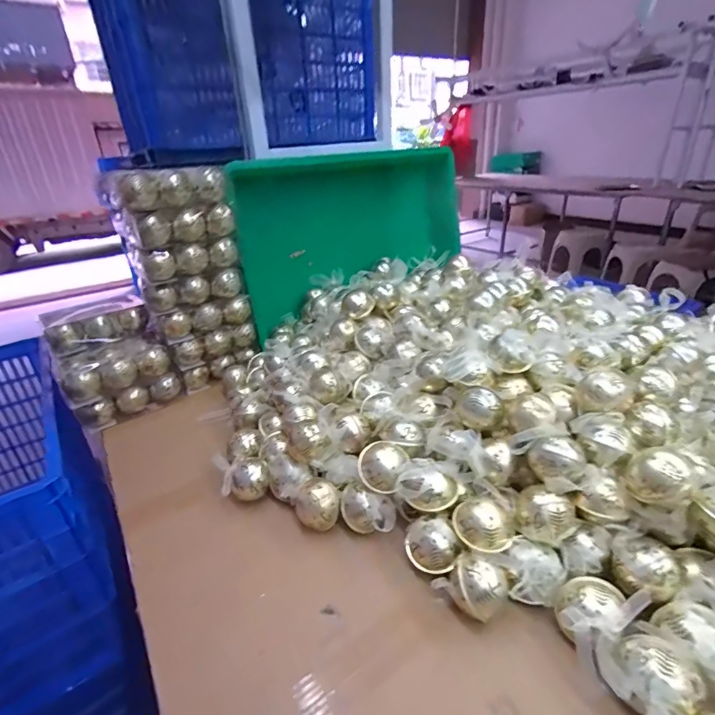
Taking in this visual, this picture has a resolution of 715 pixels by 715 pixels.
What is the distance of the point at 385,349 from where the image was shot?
65.6cm

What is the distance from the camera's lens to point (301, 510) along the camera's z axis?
0.50 metres

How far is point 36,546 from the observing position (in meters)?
0.58

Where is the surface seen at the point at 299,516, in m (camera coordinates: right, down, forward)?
(-0.070, 0.194, 0.501)

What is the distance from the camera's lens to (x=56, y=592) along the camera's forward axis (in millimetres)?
629

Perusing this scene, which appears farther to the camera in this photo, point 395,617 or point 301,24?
point 301,24

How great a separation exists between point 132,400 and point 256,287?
36.2 cm

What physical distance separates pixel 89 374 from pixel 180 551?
1.196ft

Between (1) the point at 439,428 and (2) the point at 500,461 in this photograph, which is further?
(1) the point at 439,428

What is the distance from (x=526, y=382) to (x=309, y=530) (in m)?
0.33

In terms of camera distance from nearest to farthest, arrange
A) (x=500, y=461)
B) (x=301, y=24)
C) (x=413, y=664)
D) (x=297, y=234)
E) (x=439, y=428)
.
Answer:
(x=413, y=664) → (x=500, y=461) → (x=439, y=428) → (x=297, y=234) → (x=301, y=24)

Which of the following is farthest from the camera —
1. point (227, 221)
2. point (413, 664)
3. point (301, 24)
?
point (301, 24)

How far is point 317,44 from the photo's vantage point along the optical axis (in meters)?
1.10

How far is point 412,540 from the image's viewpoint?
1.451 feet

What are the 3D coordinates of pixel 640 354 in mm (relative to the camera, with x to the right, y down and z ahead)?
(384, -4, 561)

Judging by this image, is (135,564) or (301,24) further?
(301,24)

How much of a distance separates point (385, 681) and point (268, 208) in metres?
0.80

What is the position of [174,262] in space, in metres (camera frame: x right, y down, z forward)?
(-0.316, -0.164, 0.713)

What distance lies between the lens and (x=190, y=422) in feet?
2.32

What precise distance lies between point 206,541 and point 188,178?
1.781 ft

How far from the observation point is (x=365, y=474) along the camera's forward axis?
0.48 meters

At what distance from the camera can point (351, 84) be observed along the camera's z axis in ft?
3.91

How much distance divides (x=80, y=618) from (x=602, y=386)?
33.10 inches
